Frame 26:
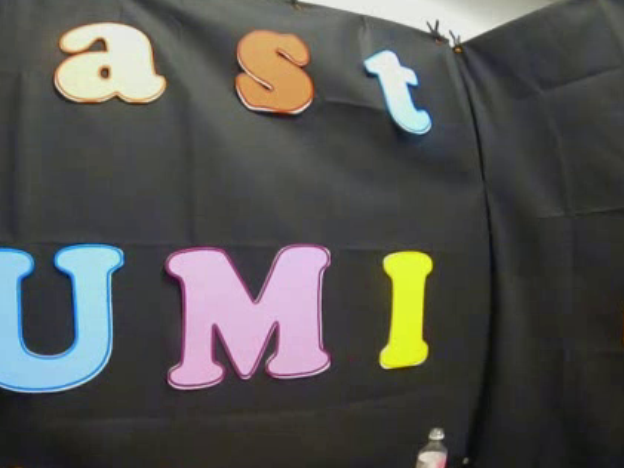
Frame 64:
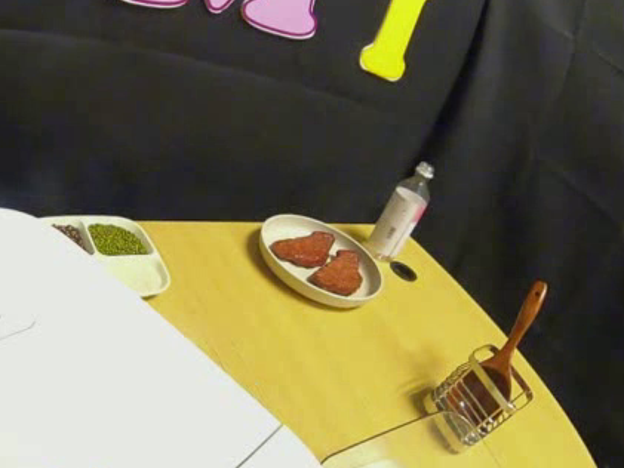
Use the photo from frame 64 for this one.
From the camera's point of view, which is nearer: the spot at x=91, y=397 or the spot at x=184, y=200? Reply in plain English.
Closer: the spot at x=91, y=397

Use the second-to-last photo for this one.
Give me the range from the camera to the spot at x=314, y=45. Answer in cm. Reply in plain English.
Roughly 112.0 centimetres from the viewpoint.

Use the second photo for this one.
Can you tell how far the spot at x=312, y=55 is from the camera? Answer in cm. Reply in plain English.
I'd estimate 73.6 centimetres.

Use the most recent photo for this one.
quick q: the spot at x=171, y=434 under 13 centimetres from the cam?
nope

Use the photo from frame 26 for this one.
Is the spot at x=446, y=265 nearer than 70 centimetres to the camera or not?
nope

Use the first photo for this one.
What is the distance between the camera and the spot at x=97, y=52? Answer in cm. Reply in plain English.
Looks like 86.8 centimetres.

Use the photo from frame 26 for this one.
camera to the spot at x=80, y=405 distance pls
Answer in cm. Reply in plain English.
I'd estimate 74.1 centimetres.

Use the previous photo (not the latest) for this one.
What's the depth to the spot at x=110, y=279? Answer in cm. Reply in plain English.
Depth: 80.8 centimetres.

